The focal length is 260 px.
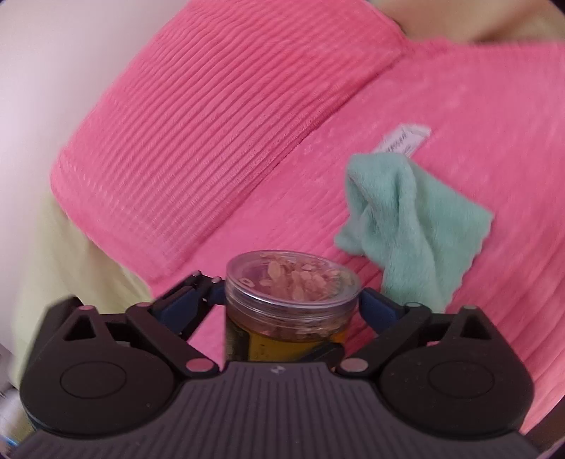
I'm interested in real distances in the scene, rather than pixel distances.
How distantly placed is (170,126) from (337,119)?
1.128ft

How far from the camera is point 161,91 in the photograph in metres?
0.467

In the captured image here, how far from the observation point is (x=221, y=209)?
1.886 ft

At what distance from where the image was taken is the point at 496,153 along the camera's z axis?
0.180m

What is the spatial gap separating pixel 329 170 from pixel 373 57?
1.103 ft

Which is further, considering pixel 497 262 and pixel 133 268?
pixel 133 268

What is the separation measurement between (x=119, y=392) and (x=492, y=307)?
196mm

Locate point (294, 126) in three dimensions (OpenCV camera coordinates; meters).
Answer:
(0.038, -0.209, 0.524)

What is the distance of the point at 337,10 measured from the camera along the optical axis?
441mm

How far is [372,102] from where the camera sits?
0.438 meters

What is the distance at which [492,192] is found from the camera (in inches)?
6.66

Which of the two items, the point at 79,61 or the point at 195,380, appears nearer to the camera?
the point at 195,380

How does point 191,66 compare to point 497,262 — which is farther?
point 191,66

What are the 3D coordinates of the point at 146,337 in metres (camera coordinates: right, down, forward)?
(-0.039, 0.033, 0.068)

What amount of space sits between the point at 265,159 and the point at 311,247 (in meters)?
0.295

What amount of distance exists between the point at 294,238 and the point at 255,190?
25.3 cm

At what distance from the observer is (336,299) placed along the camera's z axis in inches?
4.84

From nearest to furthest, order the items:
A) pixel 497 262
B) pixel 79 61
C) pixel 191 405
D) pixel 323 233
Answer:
pixel 191 405, pixel 497 262, pixel 323 233, pixel 79 61

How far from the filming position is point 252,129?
1.683ft

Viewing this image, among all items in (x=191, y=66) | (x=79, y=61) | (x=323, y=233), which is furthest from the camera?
(x=79, y=61)

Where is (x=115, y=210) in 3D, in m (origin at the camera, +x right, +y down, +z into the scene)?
(-0.377, -0.039, 0.540)

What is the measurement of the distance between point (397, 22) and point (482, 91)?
0.384m

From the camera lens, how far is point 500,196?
0.161m
